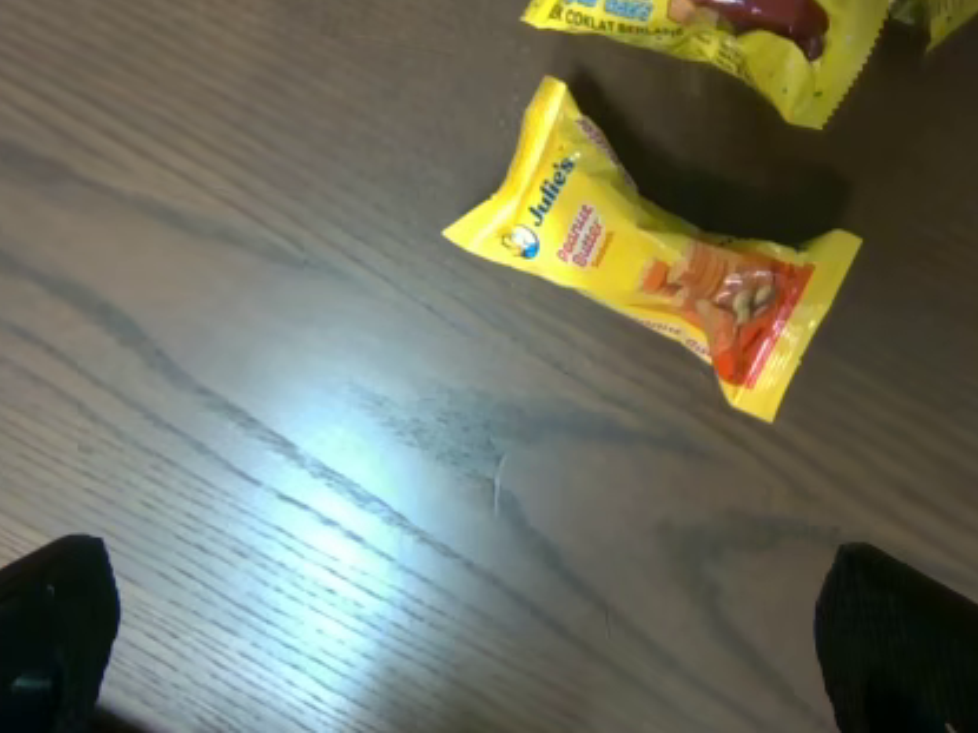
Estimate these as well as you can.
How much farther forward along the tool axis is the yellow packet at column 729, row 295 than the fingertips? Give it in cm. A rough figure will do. 14 cm
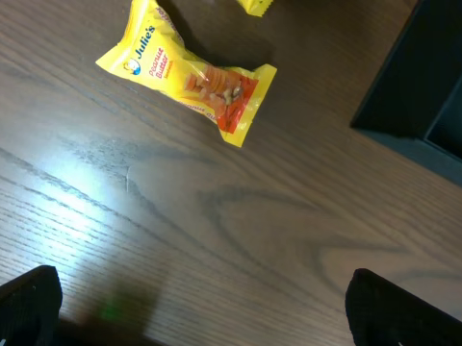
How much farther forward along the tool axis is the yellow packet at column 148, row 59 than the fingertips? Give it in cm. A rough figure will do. 16 cm
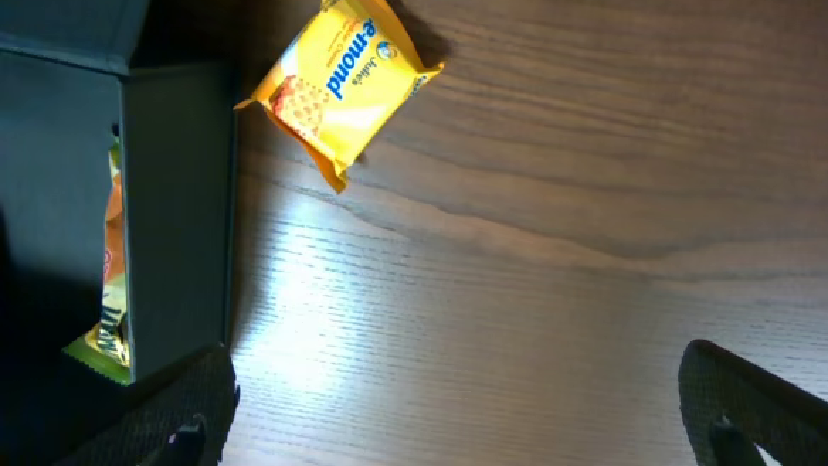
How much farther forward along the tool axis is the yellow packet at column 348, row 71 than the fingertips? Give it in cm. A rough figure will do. 13 cm
